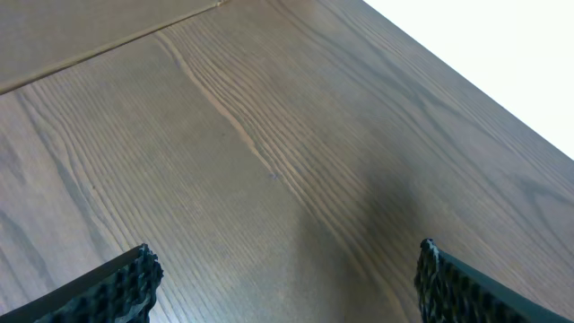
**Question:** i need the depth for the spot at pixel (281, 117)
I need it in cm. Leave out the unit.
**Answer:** 38.7

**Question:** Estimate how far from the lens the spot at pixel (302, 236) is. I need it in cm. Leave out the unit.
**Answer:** 31.8

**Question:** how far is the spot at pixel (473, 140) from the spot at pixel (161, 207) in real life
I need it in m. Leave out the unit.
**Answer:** 0.418

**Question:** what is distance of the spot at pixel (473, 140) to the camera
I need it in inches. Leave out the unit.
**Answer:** 16.1

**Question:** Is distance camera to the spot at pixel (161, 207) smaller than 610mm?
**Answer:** yes

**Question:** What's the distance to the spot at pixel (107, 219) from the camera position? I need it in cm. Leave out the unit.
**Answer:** 30.2

